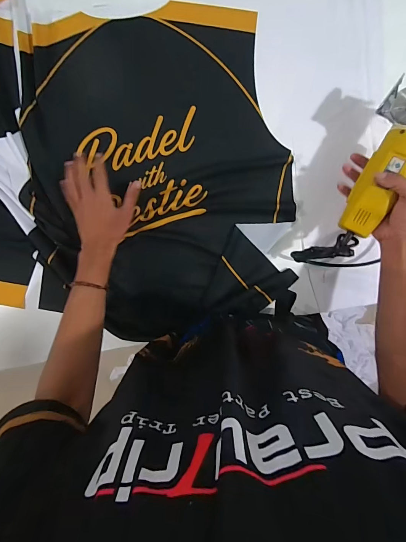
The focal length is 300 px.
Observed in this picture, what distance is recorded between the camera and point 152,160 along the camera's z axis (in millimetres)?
535

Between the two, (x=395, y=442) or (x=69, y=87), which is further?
(x=69, y=87)

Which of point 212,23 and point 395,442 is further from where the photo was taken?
point 212,23

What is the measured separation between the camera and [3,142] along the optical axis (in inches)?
20.49

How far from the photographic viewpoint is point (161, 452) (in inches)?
10.56

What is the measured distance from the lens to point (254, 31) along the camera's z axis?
1.589 ft

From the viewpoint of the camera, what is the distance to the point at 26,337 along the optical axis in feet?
2.409

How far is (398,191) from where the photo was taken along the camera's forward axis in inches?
16.92

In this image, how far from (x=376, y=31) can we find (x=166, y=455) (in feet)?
2.287

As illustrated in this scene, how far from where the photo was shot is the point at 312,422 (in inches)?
10.42

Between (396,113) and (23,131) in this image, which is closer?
(396,113)

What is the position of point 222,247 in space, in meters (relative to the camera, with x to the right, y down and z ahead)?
(0.035, -0.049, 0.563)

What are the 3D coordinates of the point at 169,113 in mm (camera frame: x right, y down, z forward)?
(-62, -290, 516)

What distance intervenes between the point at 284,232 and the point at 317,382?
0.294 meters

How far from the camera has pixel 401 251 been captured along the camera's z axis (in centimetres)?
44.9

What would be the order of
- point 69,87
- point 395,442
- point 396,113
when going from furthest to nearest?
point 69,87 → point 396,113 → point 395,442

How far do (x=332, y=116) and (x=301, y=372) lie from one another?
44.1 cm

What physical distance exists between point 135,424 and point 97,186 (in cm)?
35.5

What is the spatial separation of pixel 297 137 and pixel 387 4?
26.8cm

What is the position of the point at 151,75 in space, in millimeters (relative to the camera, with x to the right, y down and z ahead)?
(-92, -350, 491)

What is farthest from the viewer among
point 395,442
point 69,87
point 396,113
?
point 69,87

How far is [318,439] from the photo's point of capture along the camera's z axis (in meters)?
0.251

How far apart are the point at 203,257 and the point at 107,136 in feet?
0.952
